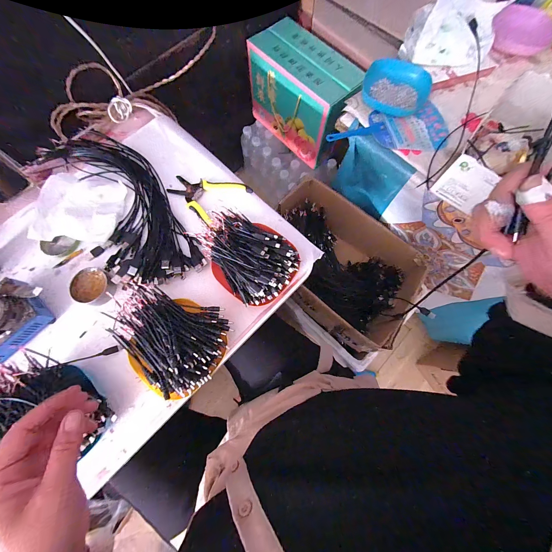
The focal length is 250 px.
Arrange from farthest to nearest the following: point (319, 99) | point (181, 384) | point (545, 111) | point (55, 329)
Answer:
point (319, 99) → point (545, 111) → point (55, 329) → point (181, 384)

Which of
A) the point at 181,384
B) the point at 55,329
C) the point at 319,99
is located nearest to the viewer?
the point at 181,384

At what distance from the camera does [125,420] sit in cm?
38.7

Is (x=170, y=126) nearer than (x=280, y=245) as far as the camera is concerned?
No

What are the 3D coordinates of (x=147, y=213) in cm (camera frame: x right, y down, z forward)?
(-25.1, -12.3, 48.2)

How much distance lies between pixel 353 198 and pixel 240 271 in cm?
45.4

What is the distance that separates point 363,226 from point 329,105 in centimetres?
33.9

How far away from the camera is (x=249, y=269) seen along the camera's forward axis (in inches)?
15.61

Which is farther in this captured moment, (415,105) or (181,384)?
(415,105)

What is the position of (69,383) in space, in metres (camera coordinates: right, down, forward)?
(-0.314, 0.163, 0.373)

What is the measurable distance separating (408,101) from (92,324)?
0.78 metres

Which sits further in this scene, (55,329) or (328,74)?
(328,74)

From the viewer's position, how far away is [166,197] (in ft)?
1.64

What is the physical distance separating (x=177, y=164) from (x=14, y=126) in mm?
313

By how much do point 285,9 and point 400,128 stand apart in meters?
0.61

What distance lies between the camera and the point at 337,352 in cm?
72.1

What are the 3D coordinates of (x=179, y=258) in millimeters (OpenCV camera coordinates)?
(-178, -33, 455)

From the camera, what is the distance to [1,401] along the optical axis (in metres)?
0.34

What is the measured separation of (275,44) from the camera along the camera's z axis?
0.69 meters

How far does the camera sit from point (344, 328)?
63.9 centimetres

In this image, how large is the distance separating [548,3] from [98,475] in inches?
51.38

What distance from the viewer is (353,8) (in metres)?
0.63

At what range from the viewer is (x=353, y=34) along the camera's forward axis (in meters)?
0.66
